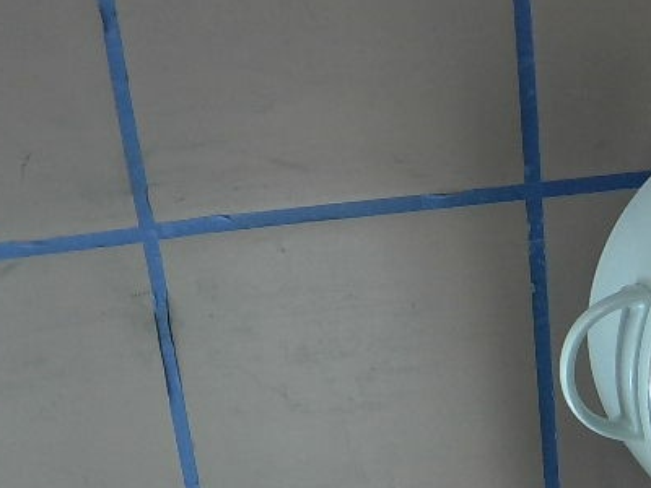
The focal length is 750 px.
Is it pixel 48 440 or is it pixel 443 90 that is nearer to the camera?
pixel 443 90

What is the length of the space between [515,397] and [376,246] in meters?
0.133

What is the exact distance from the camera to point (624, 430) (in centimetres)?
34.9

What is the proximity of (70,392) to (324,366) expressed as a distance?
17.2 cm

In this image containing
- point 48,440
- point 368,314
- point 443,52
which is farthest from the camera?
point 48,440

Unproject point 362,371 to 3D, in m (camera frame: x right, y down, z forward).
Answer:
(0.024, 0.083, 0.483)

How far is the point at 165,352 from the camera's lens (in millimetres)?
497

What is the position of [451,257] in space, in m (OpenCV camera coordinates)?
(0.078, 0.009, 0.465)

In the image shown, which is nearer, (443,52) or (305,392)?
(443,52)

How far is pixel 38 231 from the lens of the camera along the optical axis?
1.623 ft

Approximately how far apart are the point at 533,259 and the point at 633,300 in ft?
0.401

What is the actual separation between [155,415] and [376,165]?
0.222m

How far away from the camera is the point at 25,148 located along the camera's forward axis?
1.599 feet

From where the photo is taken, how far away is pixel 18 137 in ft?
1.597

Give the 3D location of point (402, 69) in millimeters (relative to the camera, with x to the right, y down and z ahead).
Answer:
(46, -103, 452)

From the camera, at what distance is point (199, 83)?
18.43 inches

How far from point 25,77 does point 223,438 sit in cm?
25.9

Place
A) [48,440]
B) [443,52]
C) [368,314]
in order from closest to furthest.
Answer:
[443,52], [368,314], [48,440]

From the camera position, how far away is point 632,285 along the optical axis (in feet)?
1.147

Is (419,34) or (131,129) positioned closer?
(419,34)

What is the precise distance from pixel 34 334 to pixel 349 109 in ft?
0.829

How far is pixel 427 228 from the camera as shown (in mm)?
464

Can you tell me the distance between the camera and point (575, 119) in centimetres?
44.4
